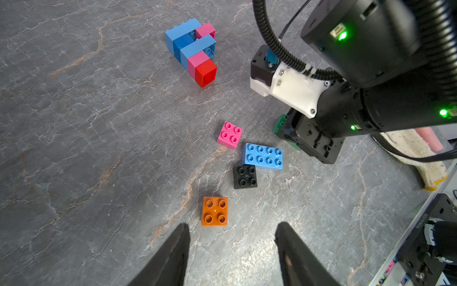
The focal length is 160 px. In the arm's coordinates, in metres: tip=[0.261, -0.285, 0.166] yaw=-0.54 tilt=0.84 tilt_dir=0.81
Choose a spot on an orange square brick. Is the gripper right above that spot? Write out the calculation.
Orange square brick: pixel (215, 217)
Spot straight below the gripper: (209, 217)
Gap right in the picture ≈ 0.008 m
Gap up in the picture ≈ -0.001 m
Picture right, in the arm's axes = (cos(yaw), sin(yaw)) = (cos(-0.54), sin(-0.54)) = (0.858, -0.514)
Picture up, in the arm's axes = (-sin(yaw), cos(yaw)) = (0.514, 0.858)
Move = gap right × picture right + gap up × picture up = 0.008 × (0.858, -0.514) + (-0.001) × (0.514, 0.858) = (0.006, -0.005) m
Target = tip + move = (0.261, -0.285) + (0.006, -0.005) = (0.267, -0.290) m
Distance to move = √(0.006² + (-0.005)²) = 0.008 m
Lined up (within 0.02 m)? 0.008 < 0.02, so yes
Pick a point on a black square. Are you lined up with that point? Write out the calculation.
Black square: pixel (245, 176)
Spot straight below the gripper: (209, 217)
Gap right in the picture ≈ 0.055 m
Gap up in the picture ≈ 0.050 m
Picture right, in the arm's axes = (cos(yaw), sin(yaw)) = (cos(-0.54), sin(-0.54)) = (0.858, -0.514)
Picture up, in the arm's axes = (-sin(yaw), cos(yaw)) = (0.514, 0.858)
Move = gap right × picture right + gap up × picture up = 0.055 × (0.858, -0.514) + 0.050 × (0.514, 0.858) = (0.073, 0.015) m
Target = tip + move = (0.261, -0.285) + (0.073, 0.015) = (0.334, -0.270) m
Distance to move = √(0.073² + 0.015²) = 0.075 m
Lined up (within 0.02 m)? 0.075 ≥ 0.02, so no
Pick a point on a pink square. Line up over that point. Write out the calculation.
Pink square: pixel (230, 132)
Spot straight below the gripper: (209, 217)
Gap right in the picture ≈ 0.032 m
Gap up in the picture ≈ 0.114 m
Picture right, in the arm's axes = (cos(yaw), sin(yaw)) = (cos(-0.54), sin(-0.54)) = (0.858, -0.514)
Picture up, in the arm's axes = (-sin(yaw), cos(yaw)) = (0.514, 0.858)
Move = gap right × picture right + gap up × picture up = 0.032 × (0.858, -0.514) + 0.114 × (0.514, 0.858) = (0.086, 0.081) m
Target = tip + move = (0.261, -0.285) + (0.086, 0.081) = (0.347, -0.204) m
Distance to move = √(0.086² + 0.081²) = 0.118 m
Lined up to begin with (within 0.02 m)? 0.118 ≥ 0.02, so no
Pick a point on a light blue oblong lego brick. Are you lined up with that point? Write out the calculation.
Light blue oblong lego brick: pixel (178, 31)
Spot straight below the gripper: (209, 217)
Gap right in the picture ≈ -0.062 m
Gap up in the picture ≈ 0.272 m
Picture right, in the arm's axes = (cos(yaw), sin(yaw)) = (cos(-0.54), sin(-0.54)) = (0.858, -0.514)
Picture up, in the arm's axes = (-sin(yaw), cos(yaw)) = (0.514, 0.858)
Move = gap right × picture right + gap up × picture up = -0.062 × (0.858, -0.514) + 0.272 × (0.514, 0.858) = (0.087, 0.265) m
Target = tip + move = (0.261, -0.285) + (0.087, 0.265) = (0.348, -0.020) m
Distance to move = √(0.087² + 0.265²) = 0.279 m
Lined up (within 0.02 m)? 0.279 ≥ 0.02, so no
